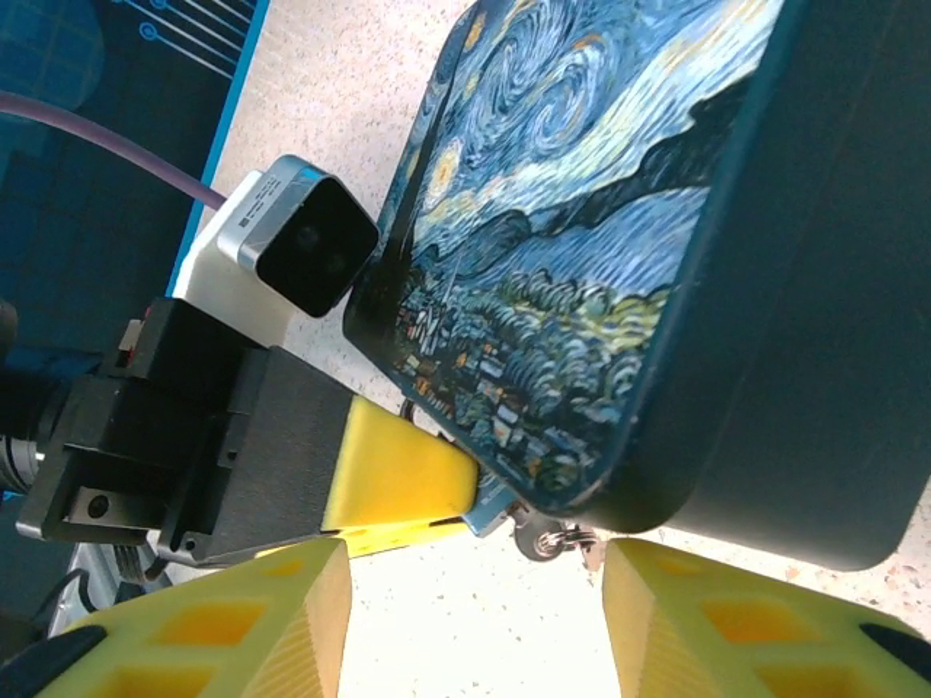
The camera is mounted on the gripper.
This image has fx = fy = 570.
how much sideways and how much vertical for the gripper to target the blue swirl-painted tin @ <582, 218>
Give it in millimeters. Answer in a sentence.
To aim the arm at the blue swirl-painted tin @ <582, 218>, jog it 18 millimeters right and 50 millimeters up.
Project the fingertip-to-blue swirl-painted tin @ <582, 218> vector onto the approach axis: how long is it (millimeters)? Answer in a sentence.
In the pointing direction, the distance still to close between the jaws and the blue swirl-painted tin @ <582, 218> is 28 millimeters.
how far from the small bluish padlock @ <493, 506> are the gripper tips right now
Give it in millimeters. Answer in a sentence.
From the end effector fingertips to the small bluish padlock @ <493, 506> it is 55 millimeters.
